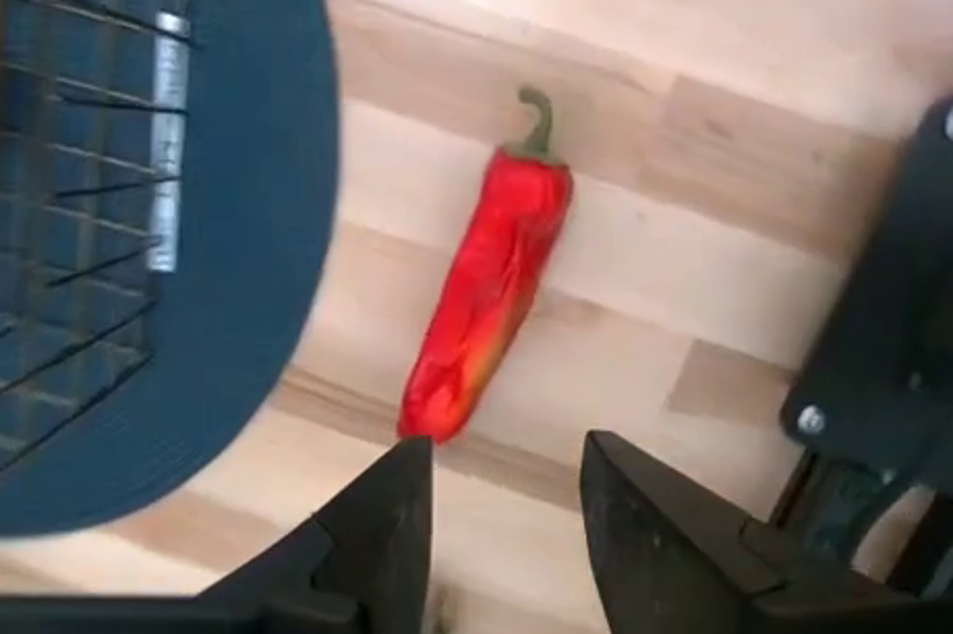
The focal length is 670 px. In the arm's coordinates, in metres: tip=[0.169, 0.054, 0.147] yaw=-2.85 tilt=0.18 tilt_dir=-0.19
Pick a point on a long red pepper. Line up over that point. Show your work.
Long red pepper: at (487, 278)
Going straight down, the gripper lands at: (538, 296)
Gap right in the picture ≈ -0.018 m
Gap up in the picture ≈ 0.007 m
Picture right, in the arm's axes = (cos(yaw), sin(yaw)) = (cos(-2.85), sin(-2.85)) = (-0.958, -0.287)
Picture up, in the arm's axes = (-sin(yaw), cos(yaw)) = (0.287, -0.958)
Move = gap right × picture right + gap up × picture up = -0.018 × (-0.958, -0.287) + 0.007 × (0.287, -0.958) = (0.019, -0.002) m
Goal = tip + move = (0.169, 0.054) + (0.019, -0.002) = (0.188, 0.052) m
Length of the move = √(0.019² + (-0.002)²) = 0.019 m
Lined up before moving (within 0.02 m)? 0.019 < 0.02, so yes
